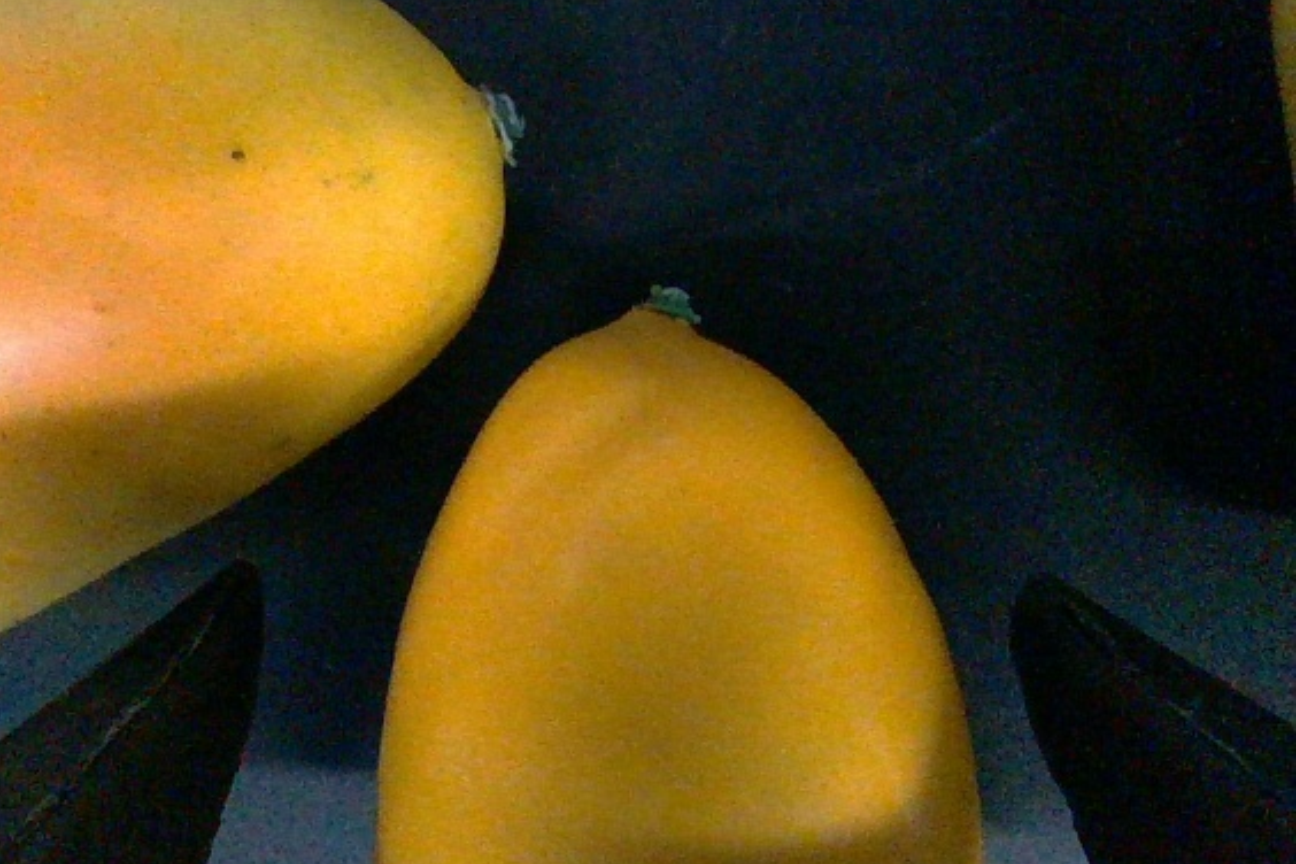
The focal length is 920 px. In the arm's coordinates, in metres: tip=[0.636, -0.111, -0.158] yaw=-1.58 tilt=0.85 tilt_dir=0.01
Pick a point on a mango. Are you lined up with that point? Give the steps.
Mango: at (676, 665)
Spot straight below the gripper: (633, 601)
Gap right in the image ≈ 0.002 m
Gap up in the image ≈ -0.008 m
Image right, in the arm's axes = (cos(yaw), sin(yaw)) = (cos(-1.58), sin(-1.58)) = (-0.009, -1.000)
Image up, in the arm's axes = (-sin(yaw), cos(yaw)) = (1.000, -0.009)
Move = gap right × image right + gap up × image up = 0.002 × (-0.009, -1.000) + (-0.008) × (1.000, -0.009) = (-0.008, -0.002) m
Goal = tip + move = (0.636, -0.111) + (-0.008, -0.002) = (0.628, -0.113) m
Distance to move = √((-0.008)² + (-0.002)²) = 0.008 m
Lined up (within 0.02 m)? 0.008 < 0.02, so yes
